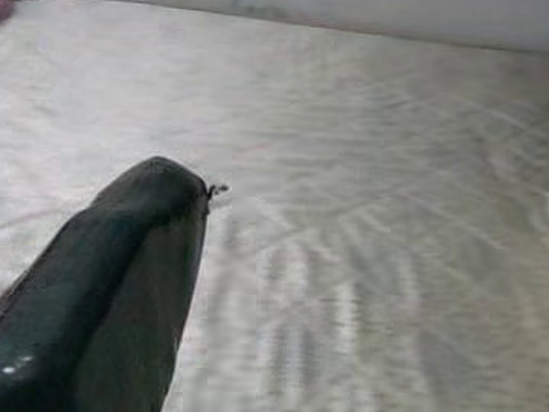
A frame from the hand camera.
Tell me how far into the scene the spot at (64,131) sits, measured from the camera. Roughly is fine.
93 centimeters
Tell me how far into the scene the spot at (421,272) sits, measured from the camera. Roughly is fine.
73 centimeters
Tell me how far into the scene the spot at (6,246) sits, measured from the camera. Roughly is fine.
72 centimeters
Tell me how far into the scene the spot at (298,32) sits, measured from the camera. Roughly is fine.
137 centimeters
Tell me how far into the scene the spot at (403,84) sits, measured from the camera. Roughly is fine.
118 centimeters
